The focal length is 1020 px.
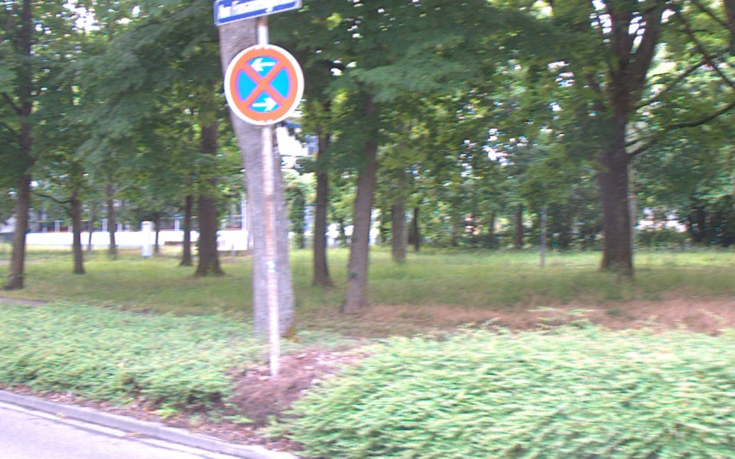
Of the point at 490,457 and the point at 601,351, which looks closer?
the point at 490,457

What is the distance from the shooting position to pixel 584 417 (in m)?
5.88

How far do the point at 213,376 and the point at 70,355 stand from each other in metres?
2.33

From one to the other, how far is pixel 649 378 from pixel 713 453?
517 mm

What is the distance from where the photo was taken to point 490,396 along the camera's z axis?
6.39 meters

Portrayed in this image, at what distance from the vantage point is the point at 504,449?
19.8 feet

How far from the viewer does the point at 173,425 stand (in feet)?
27.2

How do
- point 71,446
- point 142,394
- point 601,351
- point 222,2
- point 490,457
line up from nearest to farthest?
point 490,457
point 601,351
point 71,446
point 142,394
point 222,2

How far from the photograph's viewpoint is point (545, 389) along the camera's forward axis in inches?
248

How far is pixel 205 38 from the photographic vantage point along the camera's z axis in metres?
16.0

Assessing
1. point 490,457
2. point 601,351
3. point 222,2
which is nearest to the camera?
point 490,457

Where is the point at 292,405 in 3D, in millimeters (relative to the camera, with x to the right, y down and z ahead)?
(-561, 1256, 7565)

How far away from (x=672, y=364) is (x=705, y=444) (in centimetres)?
65

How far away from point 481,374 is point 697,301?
10.4 metres

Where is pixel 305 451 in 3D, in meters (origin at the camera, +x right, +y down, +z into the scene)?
(-0.44, 1.53, 7.29)

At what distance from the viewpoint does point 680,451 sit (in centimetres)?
549

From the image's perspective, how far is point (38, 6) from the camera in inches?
1064

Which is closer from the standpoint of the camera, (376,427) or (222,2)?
(376,427)

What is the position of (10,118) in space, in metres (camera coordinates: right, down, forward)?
(-9.00, -2.69, 25.24)

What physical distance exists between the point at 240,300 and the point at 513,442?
14.1 metres

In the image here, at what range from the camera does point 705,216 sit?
149 feet

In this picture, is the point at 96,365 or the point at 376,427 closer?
the point at 376,427

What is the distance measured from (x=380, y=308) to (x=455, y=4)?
16.2 ft
